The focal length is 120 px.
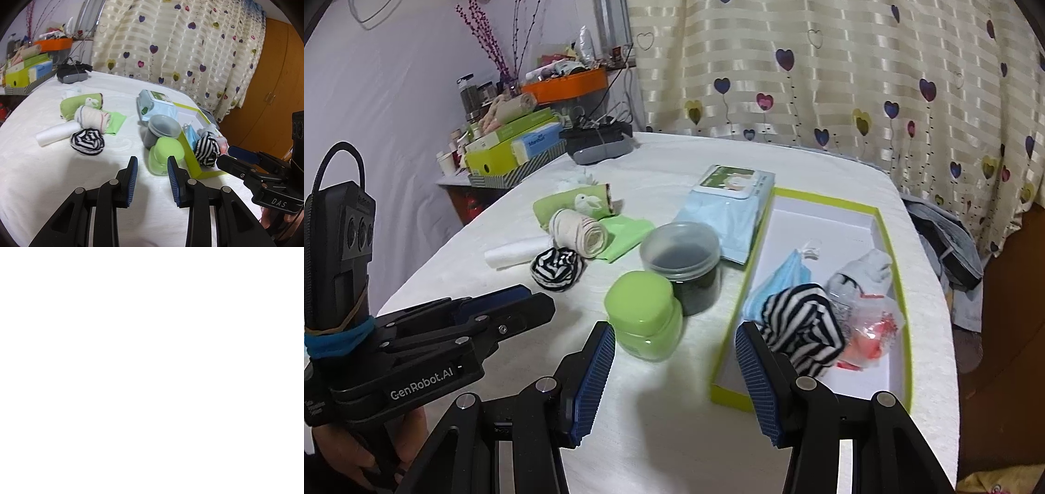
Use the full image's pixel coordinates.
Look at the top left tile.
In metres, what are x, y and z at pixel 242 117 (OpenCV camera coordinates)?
(0.846, -0.115, 0.851)

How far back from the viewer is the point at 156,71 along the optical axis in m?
0.744

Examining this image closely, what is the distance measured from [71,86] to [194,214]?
0.498 m

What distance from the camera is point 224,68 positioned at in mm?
759

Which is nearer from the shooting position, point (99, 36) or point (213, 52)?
point (99, 36)

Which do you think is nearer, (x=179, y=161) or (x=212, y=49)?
(x=179, y=161)

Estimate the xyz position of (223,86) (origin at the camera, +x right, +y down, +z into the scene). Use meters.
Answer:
(0.665, -0.390, 0.881)

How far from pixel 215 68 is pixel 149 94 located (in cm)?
79.8

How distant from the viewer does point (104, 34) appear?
45.7 centimetres

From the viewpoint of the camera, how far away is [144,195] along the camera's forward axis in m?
0.168

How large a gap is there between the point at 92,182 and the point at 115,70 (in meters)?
0.697

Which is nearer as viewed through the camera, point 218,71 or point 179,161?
point 179,161

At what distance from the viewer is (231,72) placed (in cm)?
78.8

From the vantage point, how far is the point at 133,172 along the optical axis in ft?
0.308

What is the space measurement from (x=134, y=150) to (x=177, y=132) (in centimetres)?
9.3

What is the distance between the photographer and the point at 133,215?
13.6 centimetres

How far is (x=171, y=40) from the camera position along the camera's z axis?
582mm
